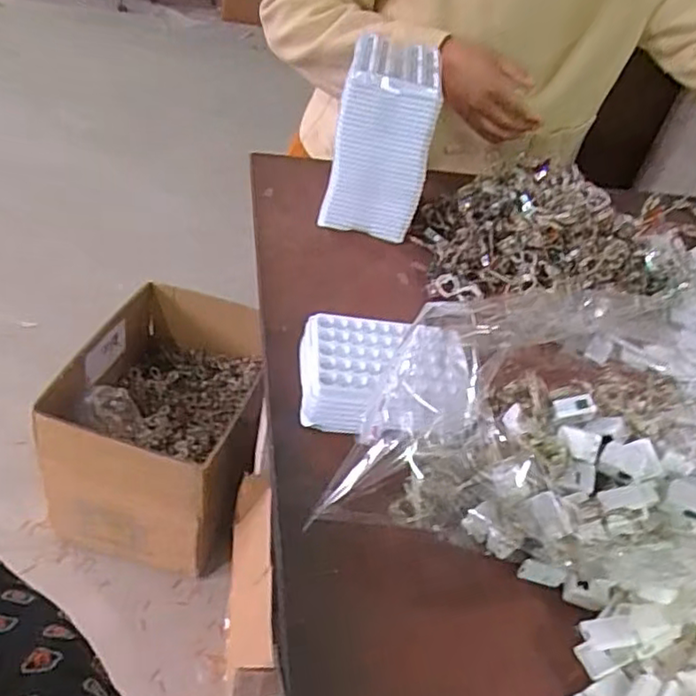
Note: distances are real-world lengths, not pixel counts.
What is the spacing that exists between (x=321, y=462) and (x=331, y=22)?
0.608 metres

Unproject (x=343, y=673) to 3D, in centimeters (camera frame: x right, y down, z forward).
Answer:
(-0.3, 18.3, 36.6)

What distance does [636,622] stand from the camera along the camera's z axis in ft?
1.269

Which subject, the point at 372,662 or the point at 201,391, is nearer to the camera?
the point at 372,662

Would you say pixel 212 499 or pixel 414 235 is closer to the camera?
pixel 414 235

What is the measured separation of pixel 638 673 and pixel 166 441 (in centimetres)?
88.5

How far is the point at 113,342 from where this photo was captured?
1167 millimetres

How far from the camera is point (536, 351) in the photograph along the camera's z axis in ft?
2.030

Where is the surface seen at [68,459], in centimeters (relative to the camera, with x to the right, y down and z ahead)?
(-41.4, 16.5, 96.7)

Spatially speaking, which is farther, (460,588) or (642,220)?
(642,220)

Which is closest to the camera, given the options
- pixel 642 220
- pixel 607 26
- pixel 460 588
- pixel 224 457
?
pixel 460 588

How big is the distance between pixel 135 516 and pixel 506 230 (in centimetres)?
72.1

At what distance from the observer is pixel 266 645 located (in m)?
0.901

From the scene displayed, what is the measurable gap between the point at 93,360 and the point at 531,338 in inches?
30.60

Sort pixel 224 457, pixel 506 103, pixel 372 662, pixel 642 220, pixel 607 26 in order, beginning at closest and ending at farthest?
1. pixel 372 662
2. pixel 642 220
3. pixel 506 103
4. pixel 607 26
5. pixel 224 457

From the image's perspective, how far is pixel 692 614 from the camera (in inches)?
15.01

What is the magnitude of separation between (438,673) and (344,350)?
23.8cm

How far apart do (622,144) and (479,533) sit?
1245mm

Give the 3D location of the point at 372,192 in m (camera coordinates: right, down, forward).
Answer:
(0.026, -0.164, 0.687)

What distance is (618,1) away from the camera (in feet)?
2.858

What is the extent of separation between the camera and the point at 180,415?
3.855 feet

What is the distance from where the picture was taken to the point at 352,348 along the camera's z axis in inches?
20.45

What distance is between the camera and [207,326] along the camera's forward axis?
1265mm
